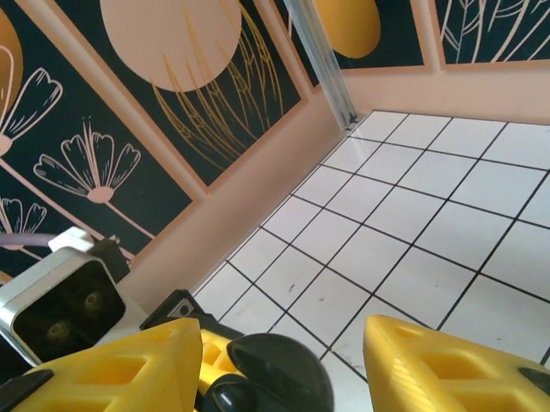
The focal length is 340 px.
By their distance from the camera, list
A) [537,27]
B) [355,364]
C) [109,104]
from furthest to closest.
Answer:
[109,104] > [537,27] > [355,364]

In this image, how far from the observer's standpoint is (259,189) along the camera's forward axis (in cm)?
79.6

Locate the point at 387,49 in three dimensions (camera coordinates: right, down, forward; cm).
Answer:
(22.3, -31.9, 67.0)

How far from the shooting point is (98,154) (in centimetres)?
58.4

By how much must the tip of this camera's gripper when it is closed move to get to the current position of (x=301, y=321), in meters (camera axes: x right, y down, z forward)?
(0.039, 0.138, 0.429)

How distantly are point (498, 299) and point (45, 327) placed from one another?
0.460 metres

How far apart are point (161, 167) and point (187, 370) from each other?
61.7 cm

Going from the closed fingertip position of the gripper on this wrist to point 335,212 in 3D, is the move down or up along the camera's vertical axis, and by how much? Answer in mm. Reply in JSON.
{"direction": "up", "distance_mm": 29}

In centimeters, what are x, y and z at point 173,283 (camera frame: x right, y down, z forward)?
(-21.8, 15.9, 72.7)

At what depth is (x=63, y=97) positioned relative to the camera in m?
0.532

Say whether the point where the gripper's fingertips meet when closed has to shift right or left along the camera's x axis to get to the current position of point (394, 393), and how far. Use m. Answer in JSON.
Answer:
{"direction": "right", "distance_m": 0.023}

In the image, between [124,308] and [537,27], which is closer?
[124,308]

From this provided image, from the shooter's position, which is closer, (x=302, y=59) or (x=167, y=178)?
(x=167, y=178)

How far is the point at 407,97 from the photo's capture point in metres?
0.722

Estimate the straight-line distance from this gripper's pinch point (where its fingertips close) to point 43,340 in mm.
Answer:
108

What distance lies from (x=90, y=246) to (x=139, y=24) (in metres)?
0.534

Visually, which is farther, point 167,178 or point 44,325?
point 167,178

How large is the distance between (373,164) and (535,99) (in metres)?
0.278

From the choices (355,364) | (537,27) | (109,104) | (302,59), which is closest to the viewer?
(355,364)

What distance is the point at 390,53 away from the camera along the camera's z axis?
67.2 cm

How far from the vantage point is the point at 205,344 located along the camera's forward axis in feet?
0.541

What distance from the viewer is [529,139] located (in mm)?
546

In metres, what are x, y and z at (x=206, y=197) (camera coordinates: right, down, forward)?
(-0.145, -0.025, 0.726)

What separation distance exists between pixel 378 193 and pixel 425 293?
0.730ft

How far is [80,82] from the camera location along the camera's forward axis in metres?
0.541

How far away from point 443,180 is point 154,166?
52.2cm

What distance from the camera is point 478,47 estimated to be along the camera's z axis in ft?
1.785
